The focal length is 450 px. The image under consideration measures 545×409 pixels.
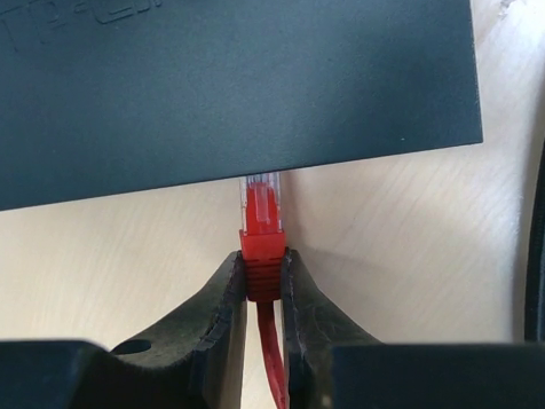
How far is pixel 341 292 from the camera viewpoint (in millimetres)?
151

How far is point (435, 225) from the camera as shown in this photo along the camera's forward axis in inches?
5.20

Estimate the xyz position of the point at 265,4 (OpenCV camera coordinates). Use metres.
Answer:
(-0.001, -0.041, 0.091)

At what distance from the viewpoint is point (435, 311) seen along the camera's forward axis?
0.469 ft

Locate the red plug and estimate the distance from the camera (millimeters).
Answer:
(262,218), 133 millimeters

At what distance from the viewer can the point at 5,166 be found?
0.412 feet

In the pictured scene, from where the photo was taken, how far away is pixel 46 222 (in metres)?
0.179

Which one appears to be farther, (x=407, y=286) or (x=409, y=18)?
(x=407, y=286)

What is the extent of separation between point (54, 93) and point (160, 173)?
3.3 cm

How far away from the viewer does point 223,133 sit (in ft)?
0.350

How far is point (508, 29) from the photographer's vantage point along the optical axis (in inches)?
4.23

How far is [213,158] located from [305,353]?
0.057m

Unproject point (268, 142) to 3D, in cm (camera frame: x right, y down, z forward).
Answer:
(-0.1, -1.4, 10.4)

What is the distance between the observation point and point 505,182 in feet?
0.399

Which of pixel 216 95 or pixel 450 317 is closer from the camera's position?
pixel 216 95

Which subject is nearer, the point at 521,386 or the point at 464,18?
the point at 521,386

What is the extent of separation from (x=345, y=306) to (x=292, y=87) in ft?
0.276
